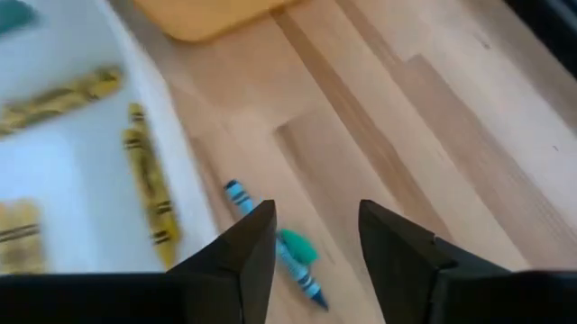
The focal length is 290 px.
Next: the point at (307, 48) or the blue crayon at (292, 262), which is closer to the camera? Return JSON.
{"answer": "blue crayon at (292, 262)"}

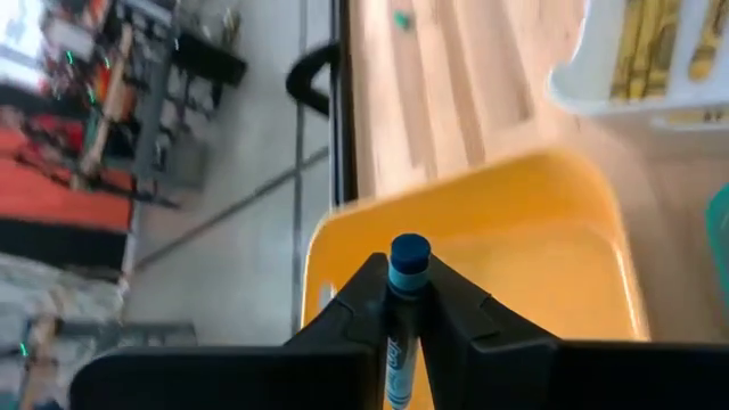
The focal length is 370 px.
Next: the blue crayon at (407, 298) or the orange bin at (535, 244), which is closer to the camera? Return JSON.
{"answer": "blue crayon"}

